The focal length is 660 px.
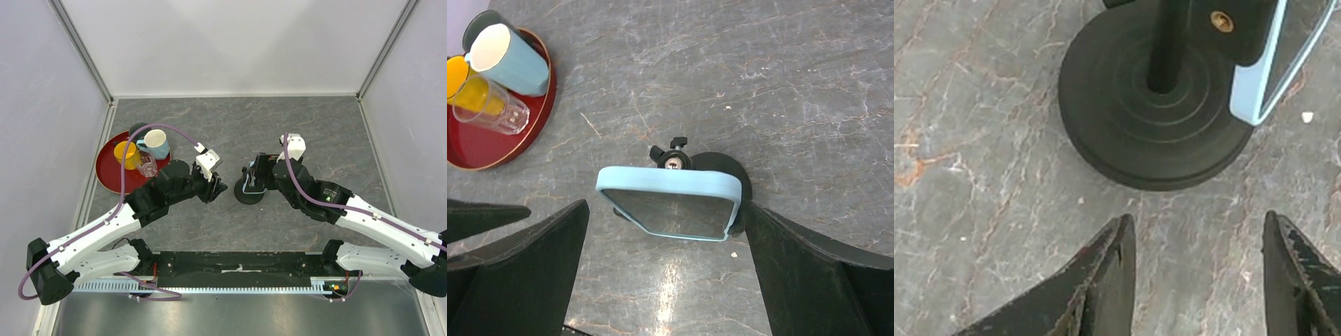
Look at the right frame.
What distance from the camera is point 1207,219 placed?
0.354 m

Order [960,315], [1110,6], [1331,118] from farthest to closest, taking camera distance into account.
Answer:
[1331,118], [960,315], [1110,6]

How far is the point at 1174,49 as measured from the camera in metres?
0.304

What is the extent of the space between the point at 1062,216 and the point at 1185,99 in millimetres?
89

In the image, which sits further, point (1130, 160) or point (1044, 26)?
point (1044, 26)

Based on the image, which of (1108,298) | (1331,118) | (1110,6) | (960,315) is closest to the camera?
(1108,298)

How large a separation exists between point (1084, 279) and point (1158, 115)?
0.822 feet

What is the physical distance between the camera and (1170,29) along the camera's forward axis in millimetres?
282

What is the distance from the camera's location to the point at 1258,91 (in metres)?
0.224

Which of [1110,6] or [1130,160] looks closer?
[1110,6]

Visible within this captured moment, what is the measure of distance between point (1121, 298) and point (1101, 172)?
0.234m

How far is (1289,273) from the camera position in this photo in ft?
0.342

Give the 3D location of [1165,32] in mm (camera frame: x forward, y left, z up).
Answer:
(287, -21, 59)

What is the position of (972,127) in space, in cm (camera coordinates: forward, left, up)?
(37.0, 7.8, 2.3)

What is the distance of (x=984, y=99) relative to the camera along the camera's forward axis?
37.4 cm

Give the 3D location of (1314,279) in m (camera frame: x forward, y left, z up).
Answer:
(0.100, -0.031, -0.018)

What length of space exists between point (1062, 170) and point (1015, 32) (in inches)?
3.39

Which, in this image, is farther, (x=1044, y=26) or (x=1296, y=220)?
(x=1044, y=26)

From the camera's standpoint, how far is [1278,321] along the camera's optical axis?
111 millimetres

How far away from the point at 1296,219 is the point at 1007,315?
0.283 metres

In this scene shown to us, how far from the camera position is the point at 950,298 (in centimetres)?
34.6

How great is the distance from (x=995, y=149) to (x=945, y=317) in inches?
3.53

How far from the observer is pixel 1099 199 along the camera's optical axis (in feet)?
1.175
